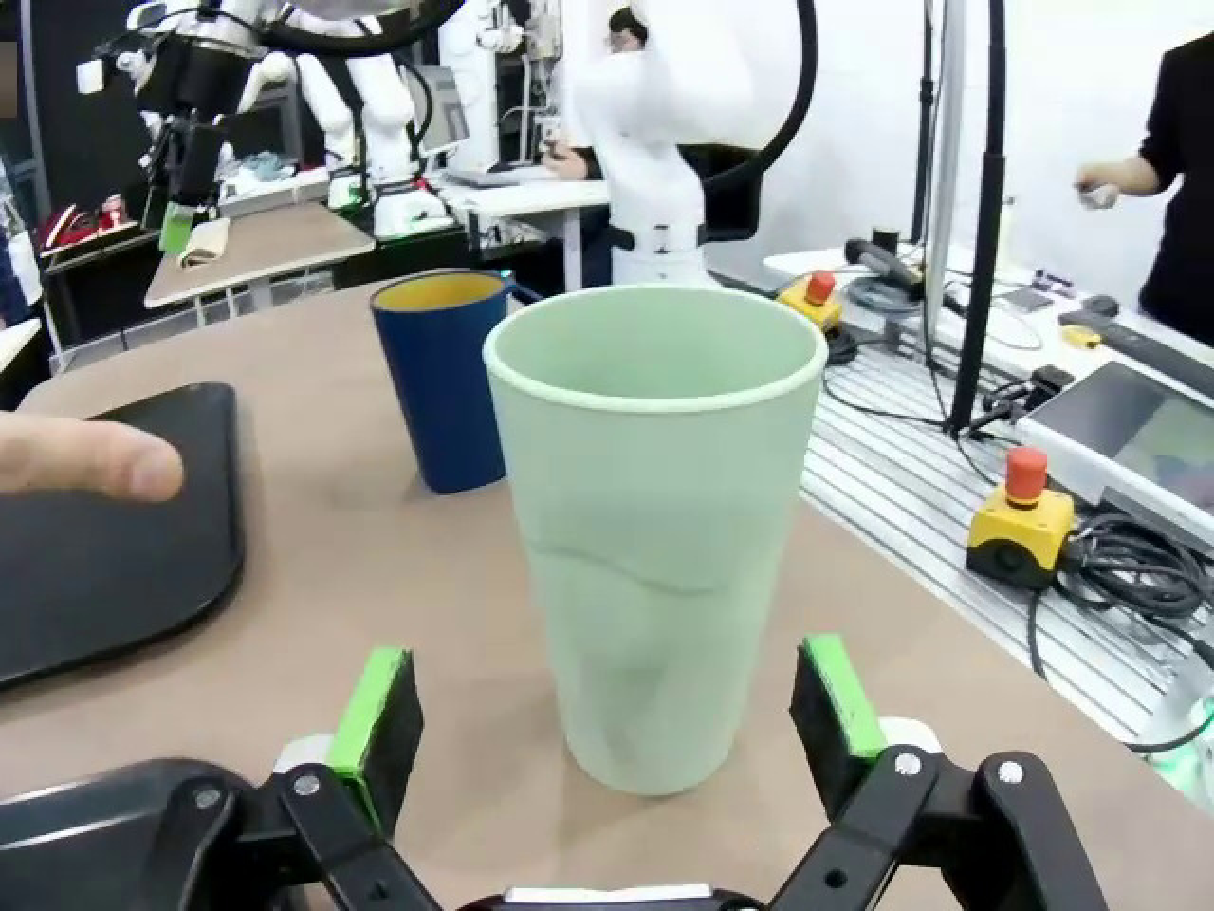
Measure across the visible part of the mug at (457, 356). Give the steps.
Real size: about 13.2 cm
Opposite edges: (432, 272), (495, 481)
Apparent size = sqrt((495 - 432)^2 + (481 - 272)^2) = 218 px
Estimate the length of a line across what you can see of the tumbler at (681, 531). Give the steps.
Real size: about 7.2 cm
Opposite edges: (527, 562), (793, 509)
Apparent size = sqrt((793 - 527)^2 + (562 - 509)^2) = 271 px
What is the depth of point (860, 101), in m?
2.511
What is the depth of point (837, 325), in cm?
97.6
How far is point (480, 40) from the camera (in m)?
2.599
